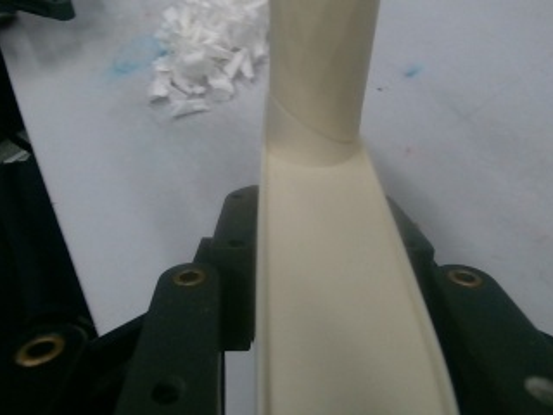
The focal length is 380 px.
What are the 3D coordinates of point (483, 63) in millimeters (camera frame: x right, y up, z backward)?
(120, 84, -217)

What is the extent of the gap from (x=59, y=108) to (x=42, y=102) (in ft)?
0.072

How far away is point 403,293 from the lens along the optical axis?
0.236ft

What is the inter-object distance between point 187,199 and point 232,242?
0.447 ft

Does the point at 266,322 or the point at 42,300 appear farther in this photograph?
the point at 42,300

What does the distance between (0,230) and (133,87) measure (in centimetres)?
16.4

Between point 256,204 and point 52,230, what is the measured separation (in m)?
0.270

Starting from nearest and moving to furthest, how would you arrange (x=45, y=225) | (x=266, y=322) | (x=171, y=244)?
(x=266, y=322)
(x=171, y=244)
(x=45, y=225)

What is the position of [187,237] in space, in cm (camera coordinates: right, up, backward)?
(-4.8, -1.6, -20.2)

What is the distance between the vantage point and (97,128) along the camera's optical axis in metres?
0.265

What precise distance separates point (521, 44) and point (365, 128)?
0.106 metres

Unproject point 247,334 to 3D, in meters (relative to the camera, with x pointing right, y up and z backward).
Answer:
(-0.006, -0.026, -0.075)

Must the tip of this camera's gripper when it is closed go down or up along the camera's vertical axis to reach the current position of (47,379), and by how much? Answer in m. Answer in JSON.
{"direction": "down", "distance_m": 0.018}

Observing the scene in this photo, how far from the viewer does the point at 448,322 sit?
6.4cm

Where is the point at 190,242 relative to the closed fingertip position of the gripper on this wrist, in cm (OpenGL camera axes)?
(-5.4, -1.2, -8.8)

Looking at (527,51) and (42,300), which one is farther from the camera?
(42,300)

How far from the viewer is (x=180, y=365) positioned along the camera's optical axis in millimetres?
53

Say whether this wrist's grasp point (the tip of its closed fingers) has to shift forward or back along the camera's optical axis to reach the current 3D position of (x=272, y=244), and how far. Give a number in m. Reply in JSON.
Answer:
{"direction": "back", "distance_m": 0.031}

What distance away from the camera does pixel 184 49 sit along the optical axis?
0.286 meters

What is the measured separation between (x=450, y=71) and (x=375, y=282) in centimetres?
19.2

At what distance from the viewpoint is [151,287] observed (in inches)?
7.57

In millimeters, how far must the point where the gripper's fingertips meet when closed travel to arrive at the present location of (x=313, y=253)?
33

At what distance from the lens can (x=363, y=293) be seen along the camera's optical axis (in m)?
0.072

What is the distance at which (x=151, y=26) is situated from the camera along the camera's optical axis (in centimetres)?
31.7

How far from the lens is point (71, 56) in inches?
12.70

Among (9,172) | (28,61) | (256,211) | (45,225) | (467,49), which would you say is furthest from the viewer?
(9,172)

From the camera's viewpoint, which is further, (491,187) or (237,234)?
(491,187)
